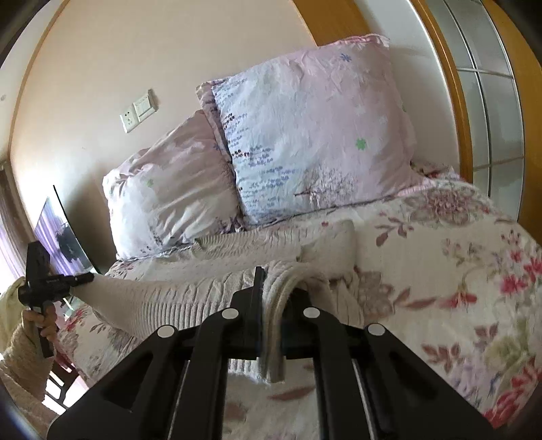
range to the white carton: Not in frame
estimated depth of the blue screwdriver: Not in view
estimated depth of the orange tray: No orange tray in this image
